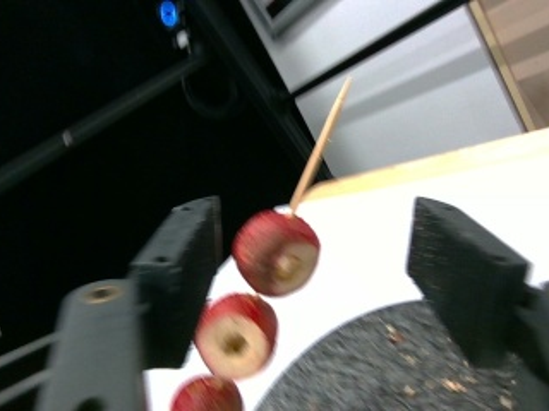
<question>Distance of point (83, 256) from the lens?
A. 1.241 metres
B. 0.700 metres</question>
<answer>A. 1.241 metres</answer>
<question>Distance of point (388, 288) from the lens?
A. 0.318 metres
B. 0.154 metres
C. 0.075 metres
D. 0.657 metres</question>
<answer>A. 0.318 metres</answer>
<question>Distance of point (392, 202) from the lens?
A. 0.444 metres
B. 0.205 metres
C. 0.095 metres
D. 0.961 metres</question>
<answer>A. 0.444 metres</answer>
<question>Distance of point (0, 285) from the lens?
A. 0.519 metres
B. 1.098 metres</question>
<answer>B. 1.098 metres</answer>
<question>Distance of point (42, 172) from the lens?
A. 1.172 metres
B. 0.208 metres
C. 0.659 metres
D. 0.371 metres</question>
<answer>A. 1.172 metres</answer>
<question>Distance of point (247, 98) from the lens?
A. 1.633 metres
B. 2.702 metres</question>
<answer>A. 1.633 metres</answer>
